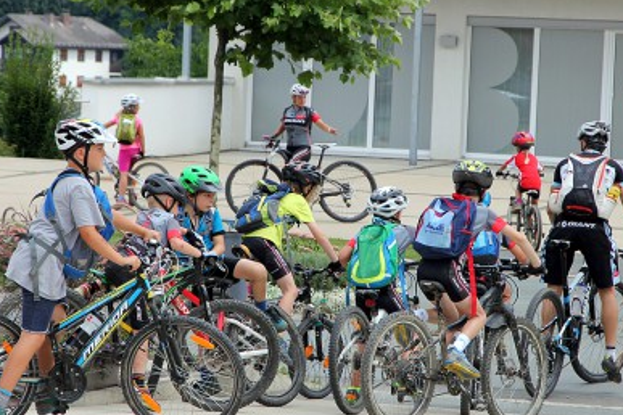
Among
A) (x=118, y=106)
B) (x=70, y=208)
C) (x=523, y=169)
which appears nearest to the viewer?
(x=70, y=208)

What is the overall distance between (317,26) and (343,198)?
3980mm

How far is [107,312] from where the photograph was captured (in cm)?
895

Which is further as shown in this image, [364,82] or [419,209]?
[364,82]

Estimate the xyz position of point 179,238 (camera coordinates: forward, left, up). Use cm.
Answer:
(963, 72, -17)

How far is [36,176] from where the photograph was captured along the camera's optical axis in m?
26.7

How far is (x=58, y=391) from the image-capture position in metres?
8.73

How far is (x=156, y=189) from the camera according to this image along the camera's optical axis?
999cm

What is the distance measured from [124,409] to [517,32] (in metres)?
23.9

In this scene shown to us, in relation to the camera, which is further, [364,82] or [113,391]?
[364,82]

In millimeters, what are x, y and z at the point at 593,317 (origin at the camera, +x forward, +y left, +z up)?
(12199, -1940, -759)

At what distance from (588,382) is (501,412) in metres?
2.47

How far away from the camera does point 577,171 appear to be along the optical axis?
11955 mm

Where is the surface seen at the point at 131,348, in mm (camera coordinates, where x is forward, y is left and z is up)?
(8770, 895, -699)

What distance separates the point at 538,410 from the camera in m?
10.3

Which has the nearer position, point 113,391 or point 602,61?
point 113,391

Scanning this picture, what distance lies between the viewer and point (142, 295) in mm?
8870

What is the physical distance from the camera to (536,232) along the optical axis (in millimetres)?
19420

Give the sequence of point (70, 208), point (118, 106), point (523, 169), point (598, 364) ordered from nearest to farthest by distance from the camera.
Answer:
point (70, 208) → point (598, 364) → point (523, 169) → point (118, 106)

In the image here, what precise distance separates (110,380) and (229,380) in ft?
4.61

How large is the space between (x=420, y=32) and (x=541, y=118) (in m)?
3.03

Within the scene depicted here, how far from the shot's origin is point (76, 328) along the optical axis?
8.82m

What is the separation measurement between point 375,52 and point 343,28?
3.07ft
